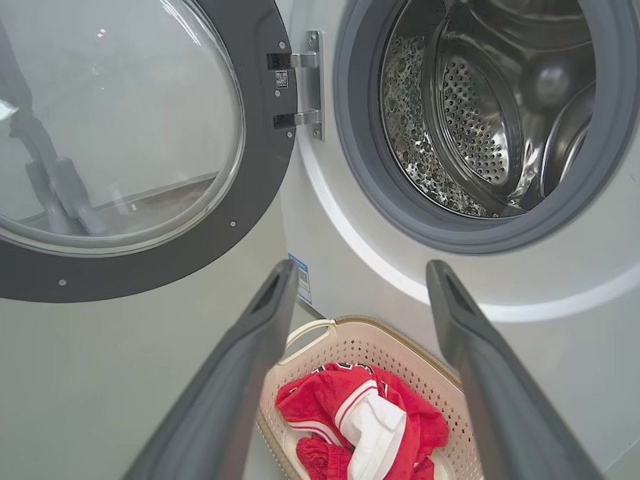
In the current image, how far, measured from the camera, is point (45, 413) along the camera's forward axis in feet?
1.778

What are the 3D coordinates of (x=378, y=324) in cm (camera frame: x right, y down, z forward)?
(9.1, 13.2, 49.9)

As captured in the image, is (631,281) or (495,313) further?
(495,313)

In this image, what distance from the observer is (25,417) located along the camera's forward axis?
0.535 m

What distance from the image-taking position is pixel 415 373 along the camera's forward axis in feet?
1.524

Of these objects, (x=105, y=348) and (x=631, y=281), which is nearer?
(x=631, y=281)

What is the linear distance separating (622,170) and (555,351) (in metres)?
0.184

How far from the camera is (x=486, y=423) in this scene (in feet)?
0.200

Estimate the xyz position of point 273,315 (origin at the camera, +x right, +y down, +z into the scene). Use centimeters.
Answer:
(-1.3, 2.1, 9.2)

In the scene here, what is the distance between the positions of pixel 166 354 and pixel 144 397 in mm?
93

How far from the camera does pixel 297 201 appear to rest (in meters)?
0.571

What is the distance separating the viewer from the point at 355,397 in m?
0.415

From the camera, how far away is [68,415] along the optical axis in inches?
21.29

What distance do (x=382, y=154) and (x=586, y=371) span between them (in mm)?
355

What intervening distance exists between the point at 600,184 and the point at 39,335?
956 millimetres

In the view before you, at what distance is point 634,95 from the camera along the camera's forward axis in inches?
8.40

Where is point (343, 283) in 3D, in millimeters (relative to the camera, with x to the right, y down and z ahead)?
(40, 73, 554)

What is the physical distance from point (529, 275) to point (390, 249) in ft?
0.599

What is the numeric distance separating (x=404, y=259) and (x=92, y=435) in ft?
1.838

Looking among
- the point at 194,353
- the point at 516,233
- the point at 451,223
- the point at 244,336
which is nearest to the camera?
the point at 244,336

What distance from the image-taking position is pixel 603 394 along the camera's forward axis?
282mm

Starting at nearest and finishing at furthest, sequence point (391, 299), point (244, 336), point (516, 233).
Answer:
point (244, 336) < point (516, 233) < point (391, 299)

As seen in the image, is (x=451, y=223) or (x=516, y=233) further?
(x=451, y=223)
